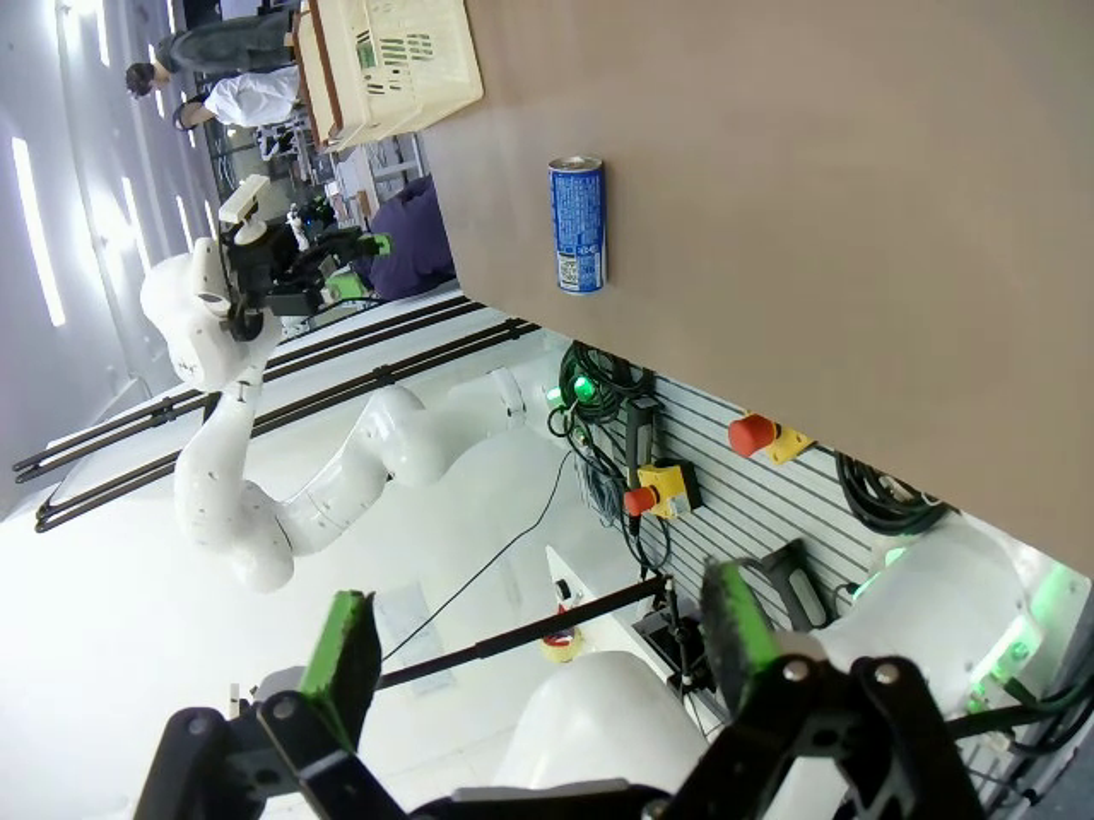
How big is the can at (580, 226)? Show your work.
True size ≈ 14.3 cm
Edges: (576, 157), (584, 295)
Size in the image = √((584 − 576)² + (295 − 157)²) = 138 px
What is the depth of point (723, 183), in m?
0.421
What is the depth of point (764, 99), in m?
0.350
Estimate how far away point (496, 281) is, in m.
0.974
